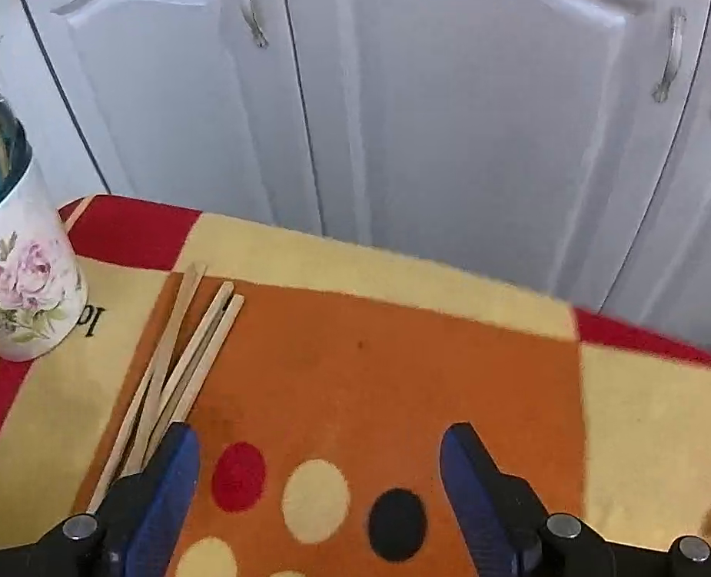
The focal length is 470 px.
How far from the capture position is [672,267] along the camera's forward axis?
0.54 m

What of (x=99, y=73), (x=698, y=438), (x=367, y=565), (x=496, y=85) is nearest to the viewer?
(x=367, y=565)

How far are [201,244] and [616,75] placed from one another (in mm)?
430

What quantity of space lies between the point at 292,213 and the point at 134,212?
0.38m

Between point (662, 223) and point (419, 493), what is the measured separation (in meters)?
0.50

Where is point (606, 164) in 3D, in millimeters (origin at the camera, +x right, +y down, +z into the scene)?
(290, -145, 479)

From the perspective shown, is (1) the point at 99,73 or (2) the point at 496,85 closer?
(2) the point at 496,85

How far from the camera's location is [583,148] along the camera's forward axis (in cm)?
47.7

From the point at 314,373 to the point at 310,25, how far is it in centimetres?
40.8

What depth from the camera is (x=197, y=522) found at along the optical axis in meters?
0.20

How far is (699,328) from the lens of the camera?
598mm

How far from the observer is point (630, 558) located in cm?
6.6

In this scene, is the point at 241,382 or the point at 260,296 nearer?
the point at 241,382

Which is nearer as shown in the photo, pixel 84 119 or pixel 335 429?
pixel 335 429

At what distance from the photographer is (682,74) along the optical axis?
360 millimetres

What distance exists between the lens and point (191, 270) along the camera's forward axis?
0.30 meters

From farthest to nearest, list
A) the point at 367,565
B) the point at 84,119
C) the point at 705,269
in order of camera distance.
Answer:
the point at 84,119 → the point at 705,269 → the point at 367,565

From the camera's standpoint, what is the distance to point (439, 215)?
63.4 cm

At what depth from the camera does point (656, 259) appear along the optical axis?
21.42 inches

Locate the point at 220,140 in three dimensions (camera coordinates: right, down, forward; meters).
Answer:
(-0.195, -0.220, 0.653)

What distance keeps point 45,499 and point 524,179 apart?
56.5 centimetres

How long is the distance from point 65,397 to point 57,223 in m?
0.11

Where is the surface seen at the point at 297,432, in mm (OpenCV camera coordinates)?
(-29, 72, 228)
